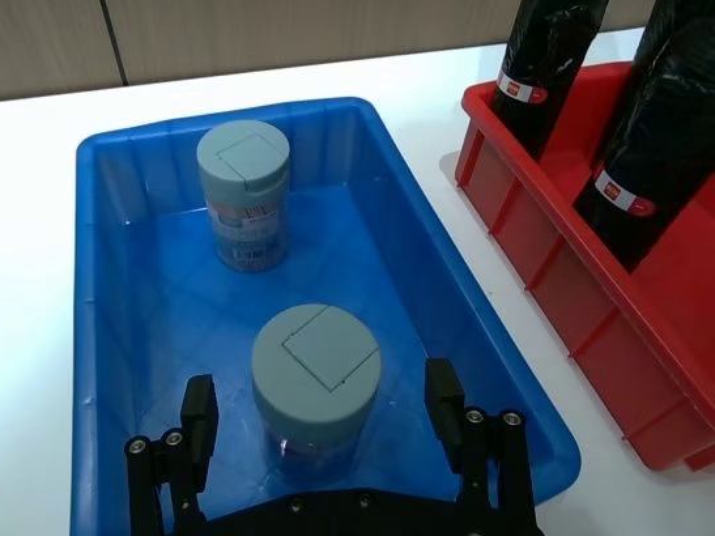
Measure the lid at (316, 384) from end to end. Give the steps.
Actual size ≈ 5.0 cm
Endpoints: (316, 305), (316, 442)
Apparent size = 442 − 305 = 137 px
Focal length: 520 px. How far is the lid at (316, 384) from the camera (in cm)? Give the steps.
Distance = focal length × actual size / apparent size = 520 × 5.0 / 137 = 19.0 cm
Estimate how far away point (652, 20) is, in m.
0.310
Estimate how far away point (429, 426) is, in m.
0.255
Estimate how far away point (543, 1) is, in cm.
26.0
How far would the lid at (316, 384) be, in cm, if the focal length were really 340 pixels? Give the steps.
Distance = focal length × actual size / apparent size = 340 × 5.0 / 137 = 12.4 cm
